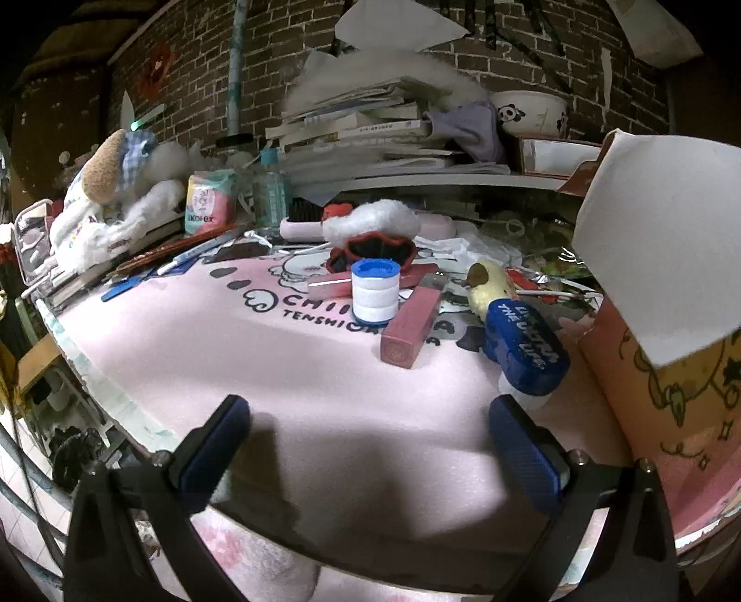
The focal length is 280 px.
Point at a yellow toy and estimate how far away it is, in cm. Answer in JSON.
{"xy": [491, 285], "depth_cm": 16.9}
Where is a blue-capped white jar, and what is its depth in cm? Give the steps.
Location: (375, 289)
Opposite edges: (375, 258), (375, 325)
Apparent size = 325 − 258 = 67 px
Actual size ≈ 4.2 cm
Depth = focal length × actual size ÷ apparent size = 280 × 4.2 ÷ 67 = 17.6 cm
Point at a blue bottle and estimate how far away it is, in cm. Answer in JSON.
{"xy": [525, 347], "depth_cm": 11.7}
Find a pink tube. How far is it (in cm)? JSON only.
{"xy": [411, 326], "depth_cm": 14.7}
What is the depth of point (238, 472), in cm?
9.2
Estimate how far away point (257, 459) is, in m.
0.098
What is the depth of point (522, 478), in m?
0.073
